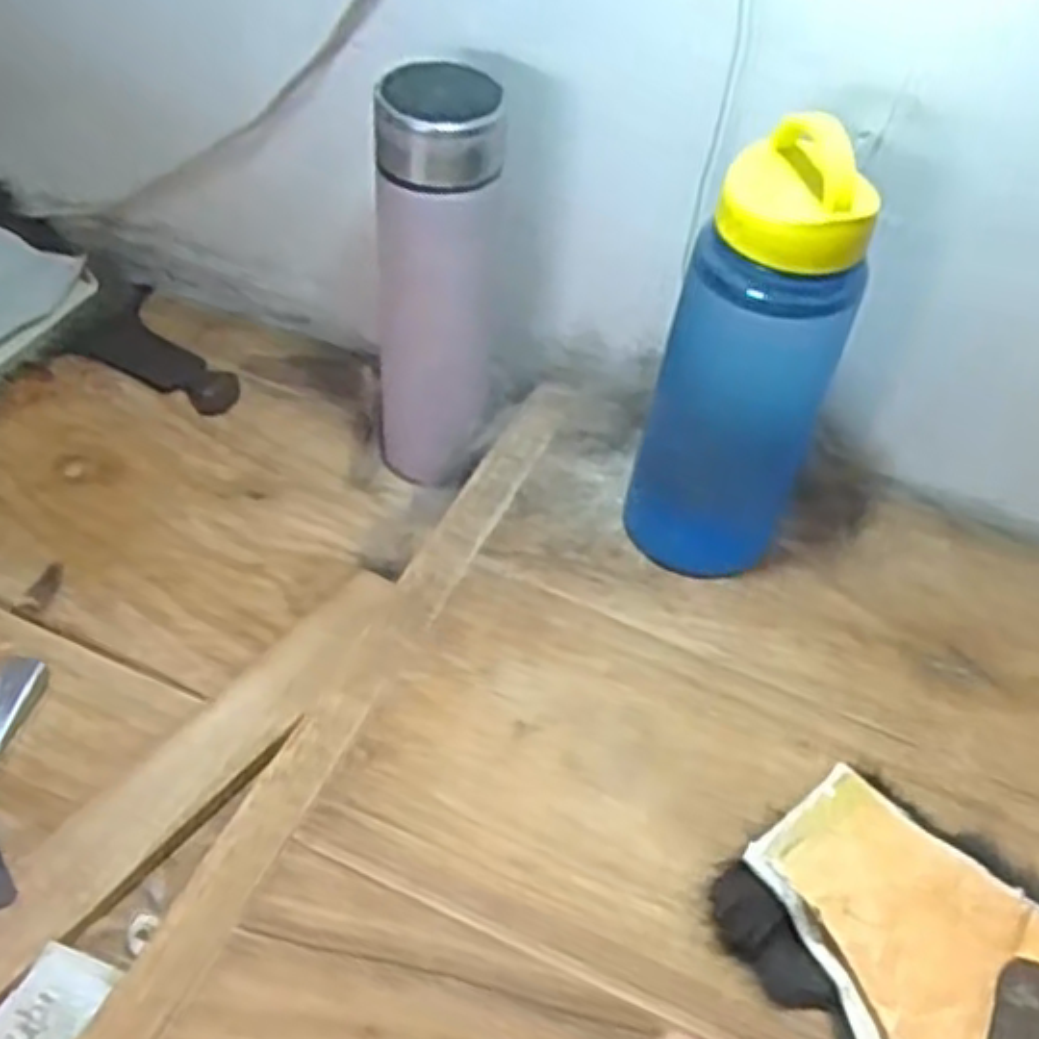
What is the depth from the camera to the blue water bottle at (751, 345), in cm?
55.9
